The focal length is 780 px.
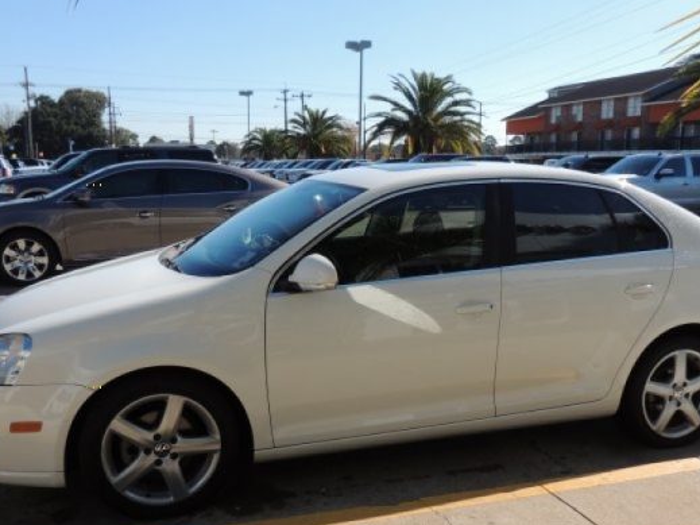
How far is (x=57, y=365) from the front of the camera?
3288mm

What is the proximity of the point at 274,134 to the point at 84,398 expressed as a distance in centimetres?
6959

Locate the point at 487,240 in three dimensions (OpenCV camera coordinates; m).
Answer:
(0.70, -0.11, 3.95)

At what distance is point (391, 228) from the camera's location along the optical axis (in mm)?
3849

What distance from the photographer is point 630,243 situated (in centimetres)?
421

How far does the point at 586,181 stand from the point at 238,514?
2.53 metres

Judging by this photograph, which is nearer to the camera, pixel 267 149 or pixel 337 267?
pixel 337 267

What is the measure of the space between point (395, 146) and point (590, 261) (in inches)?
1597

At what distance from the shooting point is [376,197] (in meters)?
3.85

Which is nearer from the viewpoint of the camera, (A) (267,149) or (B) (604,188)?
(B) (604,188)

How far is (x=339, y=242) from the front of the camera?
374 centimetres

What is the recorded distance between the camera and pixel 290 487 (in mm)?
3875

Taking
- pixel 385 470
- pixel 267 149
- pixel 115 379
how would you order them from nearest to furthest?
pixel 115 379
pixel 385 470
pixel 267 149

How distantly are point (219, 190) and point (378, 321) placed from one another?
7.20 metres

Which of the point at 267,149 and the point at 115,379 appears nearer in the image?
the point at 115,379

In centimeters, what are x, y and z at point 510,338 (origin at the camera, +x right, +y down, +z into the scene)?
(80, 38, 386)

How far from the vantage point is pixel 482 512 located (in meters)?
3.53

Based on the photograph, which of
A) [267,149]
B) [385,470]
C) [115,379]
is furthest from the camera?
[267,149]

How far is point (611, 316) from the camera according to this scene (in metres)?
4.05

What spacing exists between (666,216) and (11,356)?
343 cm

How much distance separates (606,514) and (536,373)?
30.8 inches

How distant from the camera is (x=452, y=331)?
3755 millimetres

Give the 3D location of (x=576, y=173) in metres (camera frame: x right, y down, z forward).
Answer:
(1.25, -0.49, 4.29)
